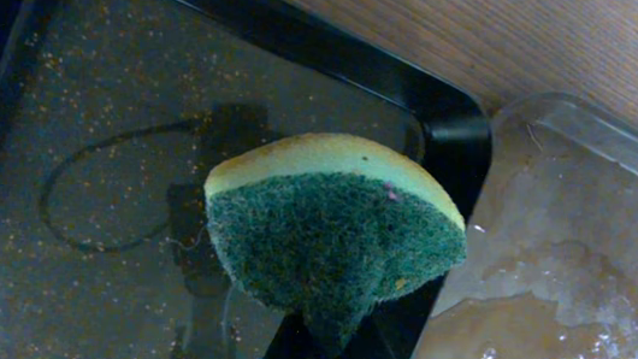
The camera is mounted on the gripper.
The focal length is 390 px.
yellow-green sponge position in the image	[332, 230]
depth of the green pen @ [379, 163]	no green pen in view
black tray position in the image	[90, 194]
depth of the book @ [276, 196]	book not found
